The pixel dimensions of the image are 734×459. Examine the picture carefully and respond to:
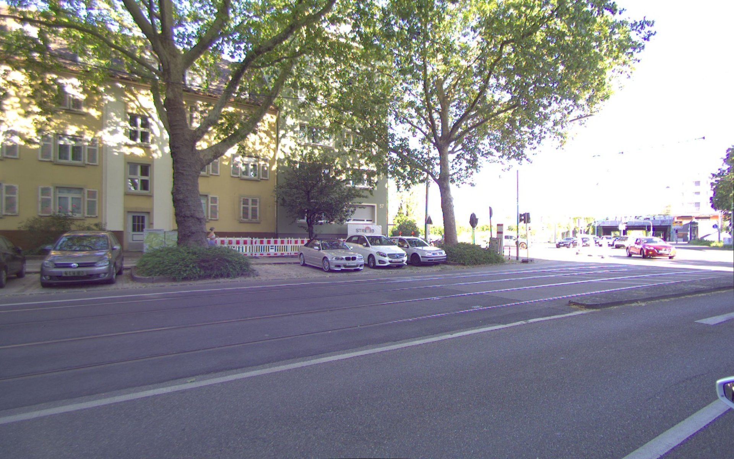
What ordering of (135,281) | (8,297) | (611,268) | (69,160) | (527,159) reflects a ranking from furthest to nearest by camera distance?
1. (527,159)
2. (69,160)
3. (611,268)
4. (135,281)
5. (8,297)

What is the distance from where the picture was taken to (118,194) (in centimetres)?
2260

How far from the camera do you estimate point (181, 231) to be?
14061 mm

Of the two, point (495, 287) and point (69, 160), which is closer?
point (495, 287)

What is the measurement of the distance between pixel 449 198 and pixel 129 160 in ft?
64.4

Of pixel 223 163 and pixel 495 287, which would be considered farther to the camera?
pixel 223 163

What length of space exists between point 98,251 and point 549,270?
15.8 metres

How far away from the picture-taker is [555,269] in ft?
49.7

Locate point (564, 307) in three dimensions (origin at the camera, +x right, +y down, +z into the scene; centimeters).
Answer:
(376, 139, 728)

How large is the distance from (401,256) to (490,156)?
16.7 m

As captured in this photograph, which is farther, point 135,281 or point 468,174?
point 468,174

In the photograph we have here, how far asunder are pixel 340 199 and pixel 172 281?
1514 centimetres

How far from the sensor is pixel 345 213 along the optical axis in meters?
27.1

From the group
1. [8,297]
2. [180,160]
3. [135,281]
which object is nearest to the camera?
[8,297]

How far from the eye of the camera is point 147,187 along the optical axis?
77.1ft

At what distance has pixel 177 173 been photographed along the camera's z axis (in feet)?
45.7

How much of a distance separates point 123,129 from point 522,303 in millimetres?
24618

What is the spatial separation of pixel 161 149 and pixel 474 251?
2013 centimetres

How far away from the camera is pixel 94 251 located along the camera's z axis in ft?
37.0

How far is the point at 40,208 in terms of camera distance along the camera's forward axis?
20.7m

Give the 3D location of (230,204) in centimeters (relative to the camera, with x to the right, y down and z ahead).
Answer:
(-974, -185, 2630)

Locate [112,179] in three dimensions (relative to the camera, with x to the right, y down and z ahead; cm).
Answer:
(-1536, -300, 2243)

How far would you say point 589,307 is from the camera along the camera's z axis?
734cm
